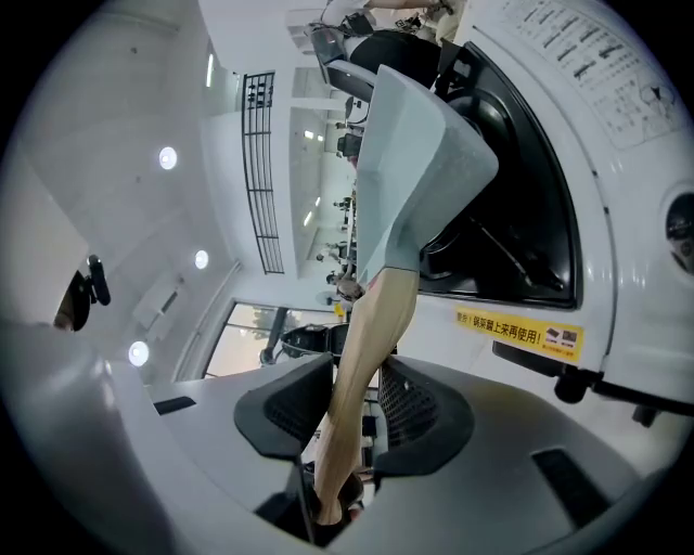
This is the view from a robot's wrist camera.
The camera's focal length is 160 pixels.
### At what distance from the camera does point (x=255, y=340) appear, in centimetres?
413 centimetres

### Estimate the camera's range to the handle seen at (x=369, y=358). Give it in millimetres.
83 millimetres

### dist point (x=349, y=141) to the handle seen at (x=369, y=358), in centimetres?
378 centimetres

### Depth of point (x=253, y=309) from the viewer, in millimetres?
4788 millimetres

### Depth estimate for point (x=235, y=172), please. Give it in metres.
3.32 metres

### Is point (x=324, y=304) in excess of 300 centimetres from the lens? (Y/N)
Y

